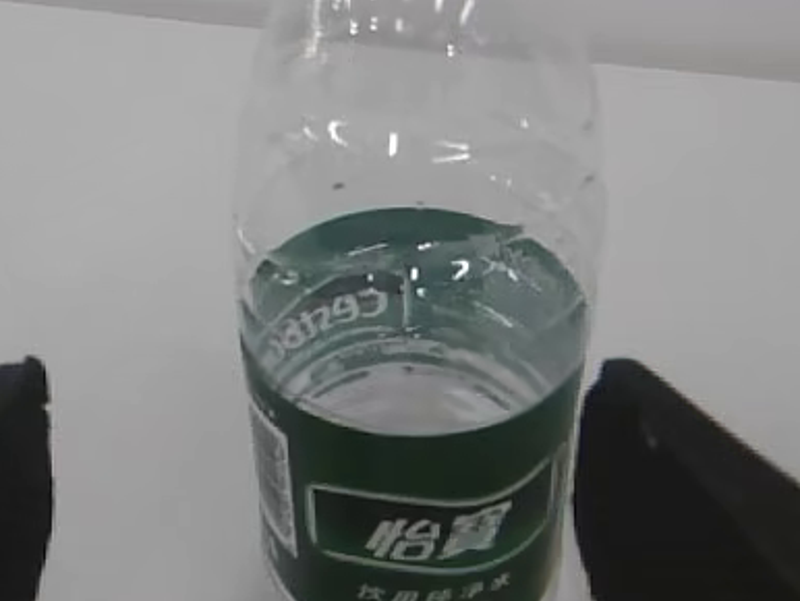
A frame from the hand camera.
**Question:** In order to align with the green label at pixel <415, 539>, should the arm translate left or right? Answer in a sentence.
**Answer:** In the photo, the green label at pixel <415, 539> is found to the right of the gripper.

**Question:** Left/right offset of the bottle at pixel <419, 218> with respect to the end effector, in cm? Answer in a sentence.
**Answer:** For the fingers to line up with the bottle at pixel <419, 218>, the hand should shift 1.9 cm right.

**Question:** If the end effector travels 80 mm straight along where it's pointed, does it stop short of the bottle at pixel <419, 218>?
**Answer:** no

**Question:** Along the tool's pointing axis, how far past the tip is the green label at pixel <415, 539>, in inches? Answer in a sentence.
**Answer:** Depth-wise, along the approach, the green label at pixel <415, 539> lies in front of the fingers by 1.0 in.

